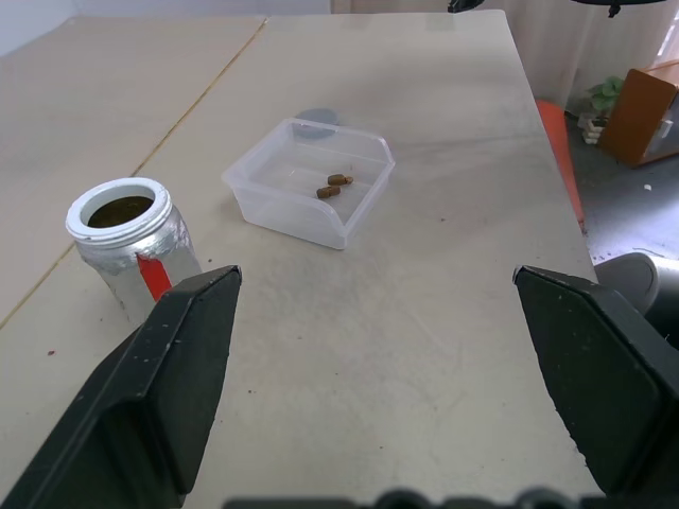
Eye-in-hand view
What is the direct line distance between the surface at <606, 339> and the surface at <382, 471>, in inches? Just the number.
6.1
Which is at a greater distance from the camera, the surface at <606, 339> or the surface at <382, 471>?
surface at <382, 471>
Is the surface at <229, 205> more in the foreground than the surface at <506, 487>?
nope
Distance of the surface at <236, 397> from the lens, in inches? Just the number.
8.9
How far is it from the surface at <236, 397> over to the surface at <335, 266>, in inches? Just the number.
4.3
